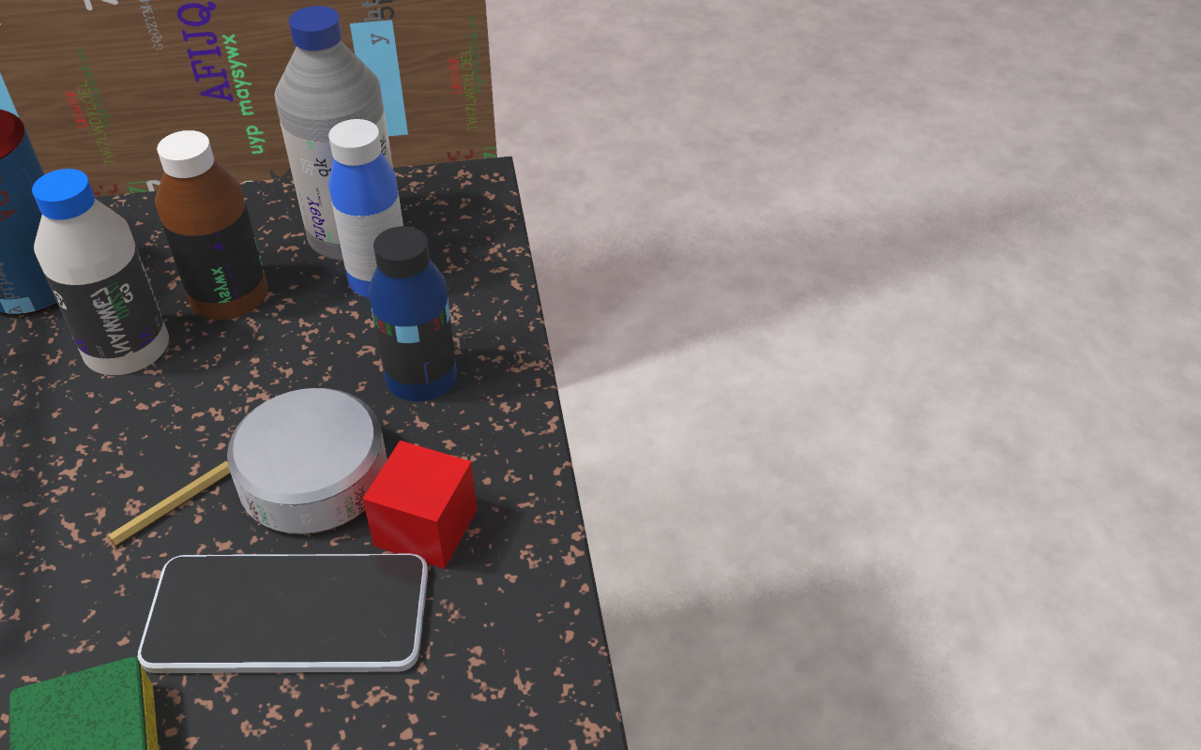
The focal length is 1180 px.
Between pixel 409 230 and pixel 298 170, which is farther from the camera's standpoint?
pixel 298 170

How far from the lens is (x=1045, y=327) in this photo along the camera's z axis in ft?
5.624

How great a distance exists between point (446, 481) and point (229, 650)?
137 millimetres

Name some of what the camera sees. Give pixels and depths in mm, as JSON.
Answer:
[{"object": "bottle", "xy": [361, 197], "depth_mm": 726}]

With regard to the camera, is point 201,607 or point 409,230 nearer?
point 201,607

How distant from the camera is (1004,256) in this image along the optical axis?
5.982 ft

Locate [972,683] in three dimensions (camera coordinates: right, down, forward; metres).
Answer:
(0.417, 0.346, 1.319)

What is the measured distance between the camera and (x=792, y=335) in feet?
5.586

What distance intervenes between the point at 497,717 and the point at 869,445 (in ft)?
3.494

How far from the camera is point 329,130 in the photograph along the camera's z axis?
0.735 metres

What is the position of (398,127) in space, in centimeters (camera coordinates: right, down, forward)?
(-21.7, -26.5, 126.4)

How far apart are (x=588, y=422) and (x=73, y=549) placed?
98.0cm

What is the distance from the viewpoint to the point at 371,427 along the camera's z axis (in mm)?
661

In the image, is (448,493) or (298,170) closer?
(448,493)

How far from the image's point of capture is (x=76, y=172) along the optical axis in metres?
0.671

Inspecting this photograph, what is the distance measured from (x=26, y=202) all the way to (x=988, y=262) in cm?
144.8

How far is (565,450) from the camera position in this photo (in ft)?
2.279

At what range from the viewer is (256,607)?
61.0cm
